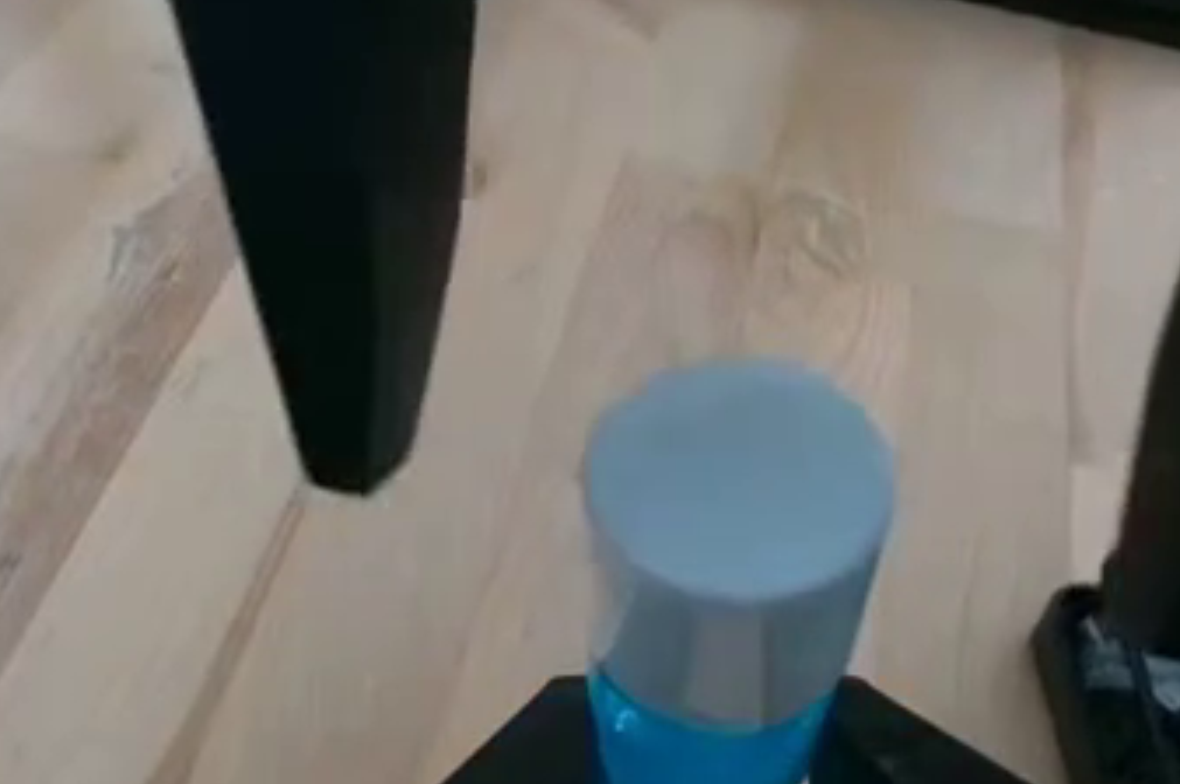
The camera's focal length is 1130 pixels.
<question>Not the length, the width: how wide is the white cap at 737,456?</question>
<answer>0.7 inches</answer>
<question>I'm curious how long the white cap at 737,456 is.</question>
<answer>1.1 inches</answer>
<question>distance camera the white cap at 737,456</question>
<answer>3.1 inches</answer>
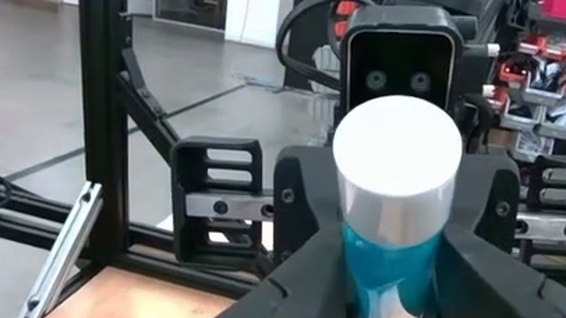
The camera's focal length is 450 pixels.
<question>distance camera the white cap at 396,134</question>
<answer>3.1 inches</answer>
